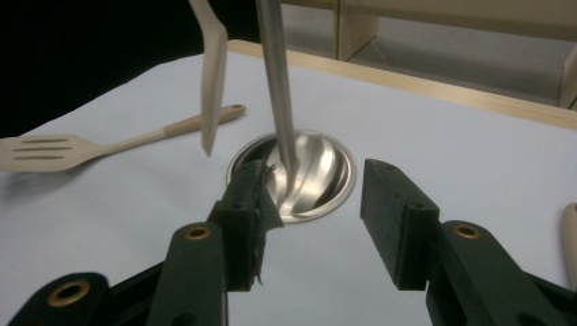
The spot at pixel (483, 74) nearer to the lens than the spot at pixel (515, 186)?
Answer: No.
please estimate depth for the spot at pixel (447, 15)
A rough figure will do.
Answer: 1420 mm.
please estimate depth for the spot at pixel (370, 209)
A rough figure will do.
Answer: 95 mm.
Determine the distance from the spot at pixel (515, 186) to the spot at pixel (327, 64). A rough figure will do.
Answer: 378 mm.
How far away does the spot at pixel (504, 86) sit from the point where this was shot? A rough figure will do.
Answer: 1598 mm.
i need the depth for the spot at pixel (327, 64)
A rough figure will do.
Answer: 571 mm.
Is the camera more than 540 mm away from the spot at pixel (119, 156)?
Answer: No.
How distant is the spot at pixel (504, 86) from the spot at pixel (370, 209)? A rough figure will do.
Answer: 1942 mm.
